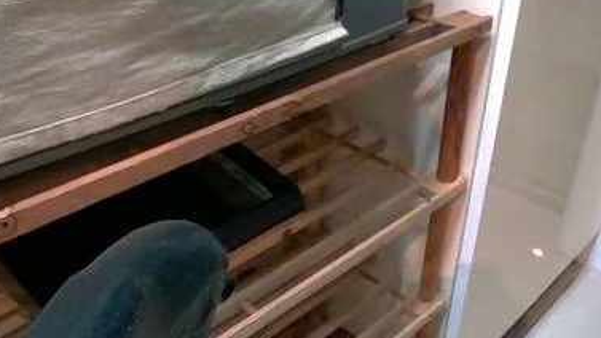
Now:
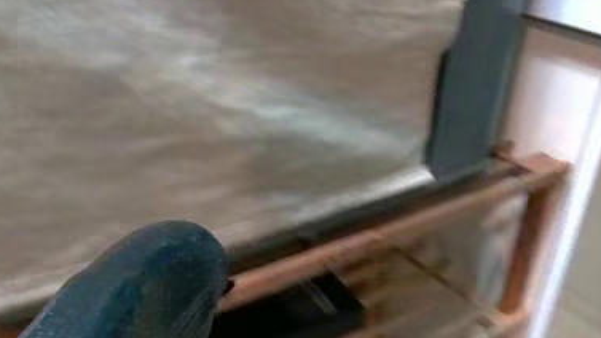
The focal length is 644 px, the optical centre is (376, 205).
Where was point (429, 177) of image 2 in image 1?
[345, 34]
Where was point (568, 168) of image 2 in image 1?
[489, 21]
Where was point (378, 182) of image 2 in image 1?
[291, 41]
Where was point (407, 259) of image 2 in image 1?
[341, 144]
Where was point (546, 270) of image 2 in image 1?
[479, 134]
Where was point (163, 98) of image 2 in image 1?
out of view
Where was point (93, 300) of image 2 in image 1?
on the gripper
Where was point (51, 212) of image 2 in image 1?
out of view
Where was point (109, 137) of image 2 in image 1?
out of view
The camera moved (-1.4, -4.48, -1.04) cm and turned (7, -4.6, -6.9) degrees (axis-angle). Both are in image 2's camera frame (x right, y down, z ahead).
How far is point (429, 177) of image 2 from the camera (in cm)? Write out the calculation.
In image 1: (345, 34)
Lens distortion: small
With the camera's turn undone = (345, 34) rotated by (-7, 4.6, 6.9) degrees = (412, 116)
Parallax in y = 116 − 177 = -61 px
Pixels from centre = 116 − 205 = -89 px
Depth = (focal length × move down − pixels from centre × move ahead) / parallax = (644 × (-4.48) − (-89) × (-1.04)) / (-61) = (-2885.12 − 92.56) / (-61) = -2977.68 / (-61) = 48.8 cm
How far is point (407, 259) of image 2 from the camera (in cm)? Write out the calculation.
In image 1: (341, 144)
Lens distortion: small
With the camera's turn undone = (341, 144) rotated by (-7, 4.6, 6.9) degrees = (396, 222)
Parallax in y = 222 − 259 = -37 px
Pixels from centre = 222 − 205 = 17 px
Depth = (focal length × move down − pixels from centre × move ahead) / parallax = (644 × (-4.48) − 17 × (-1.04)) / (-37) = (-2885.12 − (-17.68)) / (-37) = -2867.44 / (-37) = 77.5 cm
